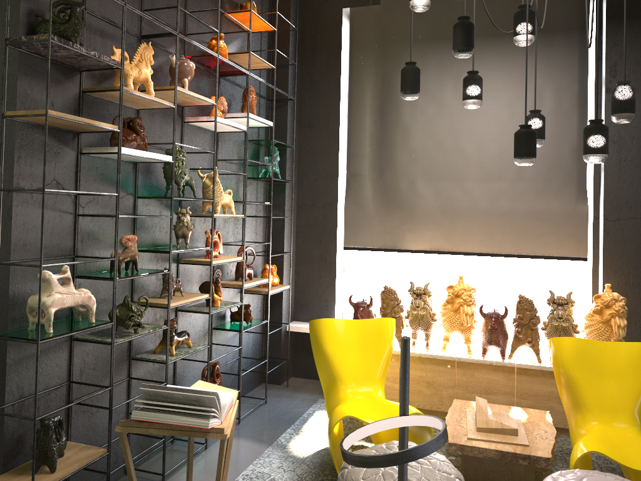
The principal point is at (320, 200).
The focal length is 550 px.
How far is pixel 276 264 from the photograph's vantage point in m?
5.34

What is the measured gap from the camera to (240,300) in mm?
4867

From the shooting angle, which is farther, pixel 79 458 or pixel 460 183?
pixel 460 183

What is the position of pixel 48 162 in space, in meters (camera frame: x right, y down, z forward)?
(-1.38, -0.19, 2.82)

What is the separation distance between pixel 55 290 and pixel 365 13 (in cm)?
399

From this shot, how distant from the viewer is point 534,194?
16.0ft

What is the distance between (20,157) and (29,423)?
1.31 m

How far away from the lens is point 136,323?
3042mm

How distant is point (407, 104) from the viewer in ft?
17.2

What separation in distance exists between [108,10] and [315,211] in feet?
9.44

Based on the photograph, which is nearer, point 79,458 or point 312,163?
point 79,458

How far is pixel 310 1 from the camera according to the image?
5.63 meters

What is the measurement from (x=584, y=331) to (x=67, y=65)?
3940mm

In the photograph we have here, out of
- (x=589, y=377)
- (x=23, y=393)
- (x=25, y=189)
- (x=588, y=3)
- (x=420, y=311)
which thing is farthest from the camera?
(x=588, y=3)

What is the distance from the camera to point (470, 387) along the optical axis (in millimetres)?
4429

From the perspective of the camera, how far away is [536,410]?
388cm

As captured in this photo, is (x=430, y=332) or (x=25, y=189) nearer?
(x=25, y=189)

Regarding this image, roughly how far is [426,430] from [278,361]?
2.09 meters

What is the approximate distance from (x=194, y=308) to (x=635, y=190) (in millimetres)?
3570

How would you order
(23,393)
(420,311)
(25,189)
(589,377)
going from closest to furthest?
(25,189) < (23,393) < (589,377) < (420,311)

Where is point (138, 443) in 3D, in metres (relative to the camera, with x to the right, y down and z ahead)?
(-1.17, 1.55, 3.54)

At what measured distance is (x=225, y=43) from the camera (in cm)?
453

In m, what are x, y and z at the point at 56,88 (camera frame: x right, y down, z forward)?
(-1.37, -0.58, 2.86)
